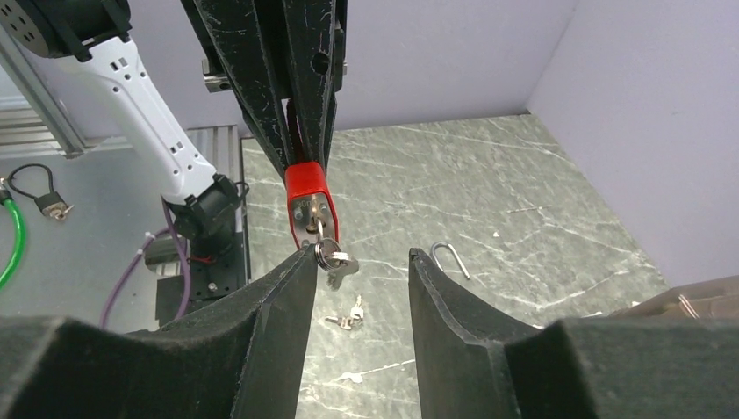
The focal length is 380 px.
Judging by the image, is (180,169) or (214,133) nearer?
(180,169)

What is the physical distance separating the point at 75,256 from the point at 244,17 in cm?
61.9

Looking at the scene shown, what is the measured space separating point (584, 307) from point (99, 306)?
0.745 m

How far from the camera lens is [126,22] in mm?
393

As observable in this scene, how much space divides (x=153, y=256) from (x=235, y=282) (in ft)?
0.451

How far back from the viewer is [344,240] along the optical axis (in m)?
0.659

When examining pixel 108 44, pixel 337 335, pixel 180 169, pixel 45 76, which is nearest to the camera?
pixel 108 44

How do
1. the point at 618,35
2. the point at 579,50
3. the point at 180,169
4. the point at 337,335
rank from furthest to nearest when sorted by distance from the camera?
1. the point at 579,50
2. the point at 618,35
3. the point at 337,335
4. the point at 180,169

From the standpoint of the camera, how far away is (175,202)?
0.491 metres

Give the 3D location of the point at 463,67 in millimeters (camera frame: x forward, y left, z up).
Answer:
(832, -208, 313)

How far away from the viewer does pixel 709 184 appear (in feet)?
1.906

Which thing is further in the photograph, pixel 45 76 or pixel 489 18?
pixel 489 18

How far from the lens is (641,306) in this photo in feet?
1.572

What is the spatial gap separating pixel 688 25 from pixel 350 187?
610 millimetres

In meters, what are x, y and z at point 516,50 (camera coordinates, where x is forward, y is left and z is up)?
(0.831, -0.325, 0.351)

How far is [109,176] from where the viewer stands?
69.3 centimetres

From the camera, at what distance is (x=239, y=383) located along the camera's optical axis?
0.215ft

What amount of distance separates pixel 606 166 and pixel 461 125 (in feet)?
1.039

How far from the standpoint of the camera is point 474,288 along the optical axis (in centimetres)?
62.2

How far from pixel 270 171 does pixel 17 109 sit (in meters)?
0.543

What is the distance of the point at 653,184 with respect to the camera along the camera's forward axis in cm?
66.9

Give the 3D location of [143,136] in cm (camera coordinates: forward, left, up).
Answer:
(43.5, 25.7, 8.3)
